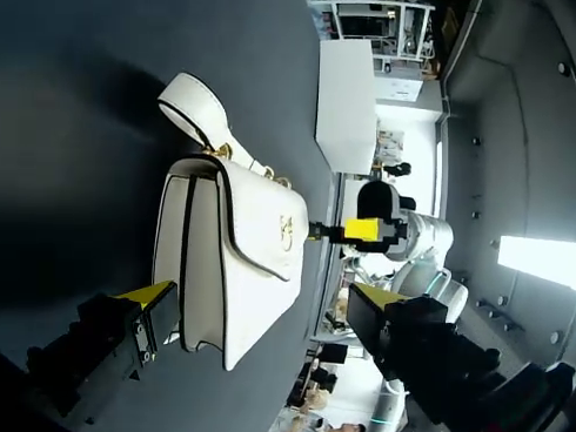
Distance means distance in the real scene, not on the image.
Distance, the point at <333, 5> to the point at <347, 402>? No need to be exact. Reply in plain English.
From the point at <333, 5> to the point at <347, 402> it is 7.15m.

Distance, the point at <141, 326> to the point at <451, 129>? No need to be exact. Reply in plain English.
From the point at <141, 326> to the point at <451, 129> it is 5.77m.

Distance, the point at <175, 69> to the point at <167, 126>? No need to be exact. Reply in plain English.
From the point at <175, 69> to the point at <167, 126> it is 0.04m.

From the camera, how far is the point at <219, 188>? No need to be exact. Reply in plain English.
From where the picture was taken, the point at <219, 188> is about 0.14m away.

